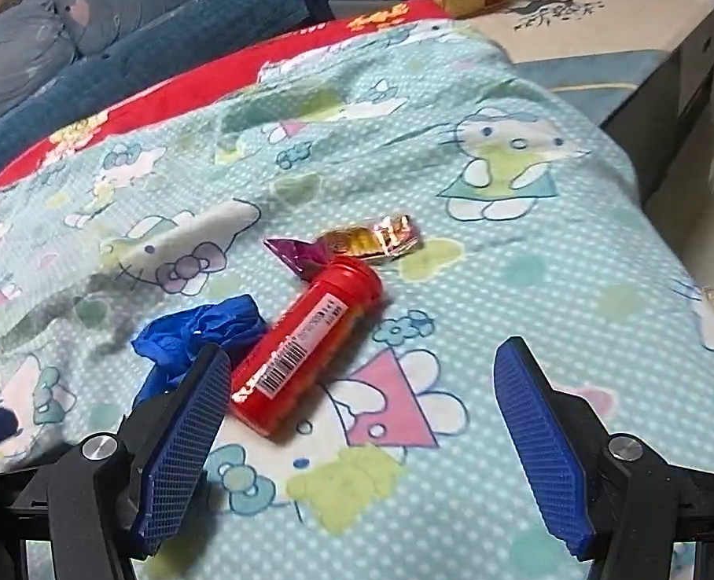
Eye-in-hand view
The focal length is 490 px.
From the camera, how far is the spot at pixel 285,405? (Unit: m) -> 0.206 m.
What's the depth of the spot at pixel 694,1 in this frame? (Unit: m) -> 0.738 m.
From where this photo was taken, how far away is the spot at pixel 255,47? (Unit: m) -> 0.614 m.
